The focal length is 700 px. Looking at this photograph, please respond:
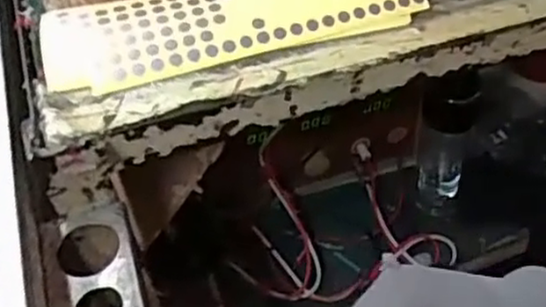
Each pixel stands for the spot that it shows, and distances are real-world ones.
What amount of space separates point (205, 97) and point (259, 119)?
0.146 feet

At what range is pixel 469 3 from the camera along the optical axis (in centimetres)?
56.7

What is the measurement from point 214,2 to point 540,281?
1.110 feet

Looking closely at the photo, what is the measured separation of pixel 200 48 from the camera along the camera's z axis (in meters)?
0.521

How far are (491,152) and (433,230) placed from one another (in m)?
0.130

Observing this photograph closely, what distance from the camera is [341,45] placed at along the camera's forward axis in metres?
0.535

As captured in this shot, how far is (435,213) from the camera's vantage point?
3.028 feet

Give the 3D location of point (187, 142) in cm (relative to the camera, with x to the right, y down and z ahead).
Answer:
(-5.8, -0.9, 51.5)

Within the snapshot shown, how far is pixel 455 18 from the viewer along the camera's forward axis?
54.8 cm

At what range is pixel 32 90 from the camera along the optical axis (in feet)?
1.681

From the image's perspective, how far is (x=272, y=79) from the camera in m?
0.509

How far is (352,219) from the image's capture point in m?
0.920

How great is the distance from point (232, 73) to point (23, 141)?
0.141m

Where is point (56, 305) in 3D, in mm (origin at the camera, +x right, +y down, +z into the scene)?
(-132, 94, 487)

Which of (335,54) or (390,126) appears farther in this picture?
(390,126)

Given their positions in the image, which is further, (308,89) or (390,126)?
(390,126)

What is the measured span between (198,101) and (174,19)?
0.074 m

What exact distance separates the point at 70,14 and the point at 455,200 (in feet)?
1.854

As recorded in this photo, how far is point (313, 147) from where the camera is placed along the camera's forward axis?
929mm

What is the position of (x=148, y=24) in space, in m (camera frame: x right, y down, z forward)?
(-0.089, -0.096, 0.530)
